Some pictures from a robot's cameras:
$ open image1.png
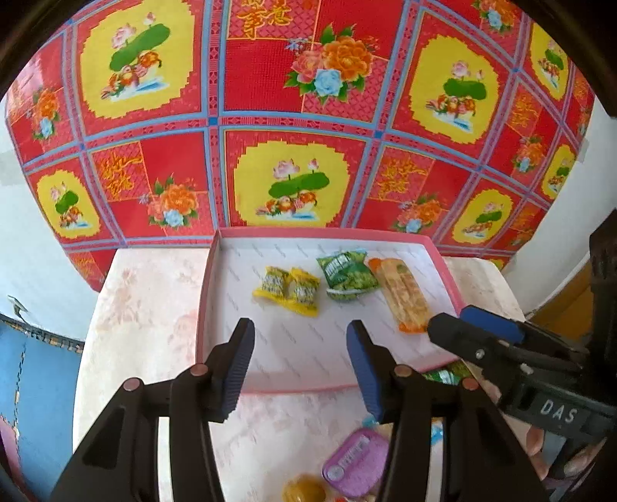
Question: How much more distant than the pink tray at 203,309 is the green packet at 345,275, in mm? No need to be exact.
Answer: About 42 mm.

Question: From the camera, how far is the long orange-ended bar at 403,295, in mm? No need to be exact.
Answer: Its depth is about 236 mm.

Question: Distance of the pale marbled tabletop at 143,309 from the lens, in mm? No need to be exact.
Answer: It's 207 mm away.

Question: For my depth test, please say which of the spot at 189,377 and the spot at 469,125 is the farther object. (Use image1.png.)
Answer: The spot at 469,125, it's more distant.

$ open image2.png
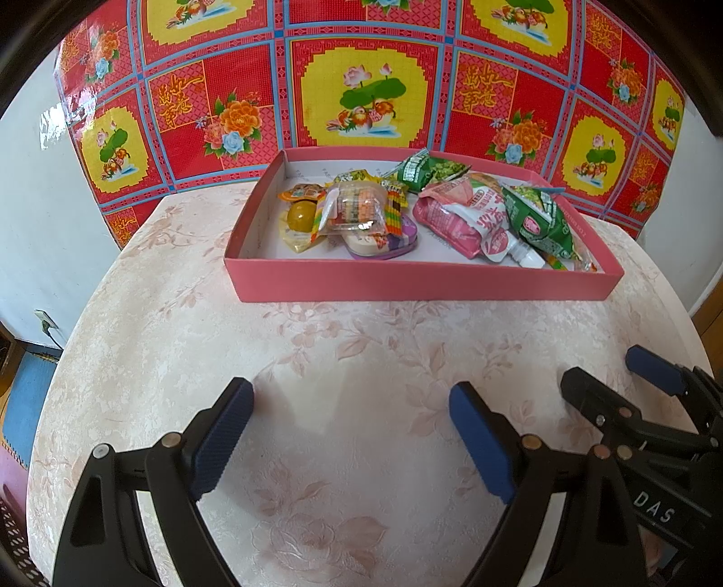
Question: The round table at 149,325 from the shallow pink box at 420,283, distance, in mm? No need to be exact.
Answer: 163 mm

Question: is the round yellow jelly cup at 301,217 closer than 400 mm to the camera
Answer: Yes

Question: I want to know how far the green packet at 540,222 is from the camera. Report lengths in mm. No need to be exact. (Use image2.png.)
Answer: About 141 mm from the camera.

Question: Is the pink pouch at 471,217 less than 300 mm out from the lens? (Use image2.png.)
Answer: Yes

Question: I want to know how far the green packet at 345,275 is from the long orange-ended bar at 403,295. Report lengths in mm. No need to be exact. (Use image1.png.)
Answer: They're about 69 mm apart.

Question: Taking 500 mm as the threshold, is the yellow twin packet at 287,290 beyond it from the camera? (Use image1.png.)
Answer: No

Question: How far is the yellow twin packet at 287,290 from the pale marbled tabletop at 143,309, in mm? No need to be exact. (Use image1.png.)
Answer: It comes to 157 mm.

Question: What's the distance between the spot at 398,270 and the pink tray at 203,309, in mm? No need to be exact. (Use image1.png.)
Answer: Somewhere around 212 mm.

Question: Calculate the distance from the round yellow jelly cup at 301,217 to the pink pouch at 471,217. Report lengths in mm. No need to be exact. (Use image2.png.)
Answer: Close to 112 mm.

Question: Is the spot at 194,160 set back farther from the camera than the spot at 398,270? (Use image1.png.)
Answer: No

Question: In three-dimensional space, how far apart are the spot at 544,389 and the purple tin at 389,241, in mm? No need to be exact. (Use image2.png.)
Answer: Close to 124 mm.

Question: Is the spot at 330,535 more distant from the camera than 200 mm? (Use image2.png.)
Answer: No

